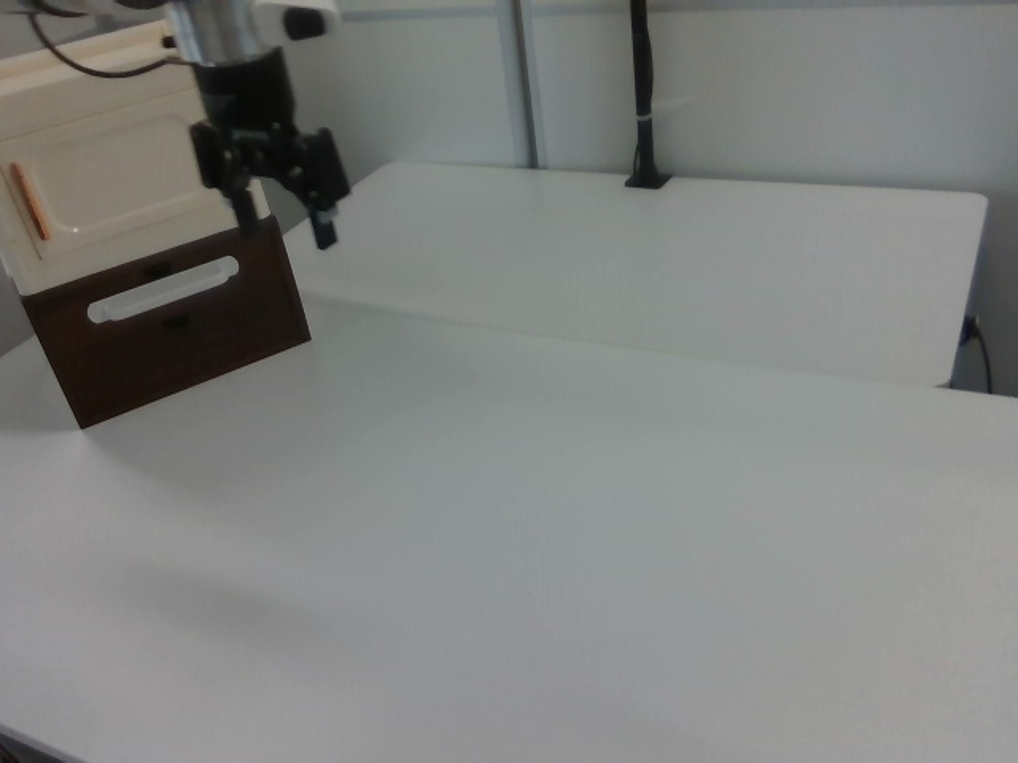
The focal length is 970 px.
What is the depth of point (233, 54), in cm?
75.1
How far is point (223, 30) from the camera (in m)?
0.74
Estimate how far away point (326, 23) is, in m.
0.77
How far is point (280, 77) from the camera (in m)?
0.79
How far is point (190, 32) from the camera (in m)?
0.74
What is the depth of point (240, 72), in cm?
76.7
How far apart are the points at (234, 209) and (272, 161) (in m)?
0.09
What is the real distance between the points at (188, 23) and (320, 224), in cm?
19.0
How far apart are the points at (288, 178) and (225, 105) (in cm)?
7.6
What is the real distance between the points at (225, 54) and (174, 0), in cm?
5.3
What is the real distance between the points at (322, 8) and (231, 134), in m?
0.14
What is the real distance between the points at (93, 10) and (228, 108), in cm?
12.5
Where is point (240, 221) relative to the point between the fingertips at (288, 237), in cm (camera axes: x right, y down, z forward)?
-4.5, -1.6, 0.6
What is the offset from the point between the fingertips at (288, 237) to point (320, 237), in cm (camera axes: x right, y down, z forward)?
3.6, 0.5, -3.5
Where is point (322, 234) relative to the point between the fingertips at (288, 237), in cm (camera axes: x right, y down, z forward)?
3.7, 0.2, -3.5
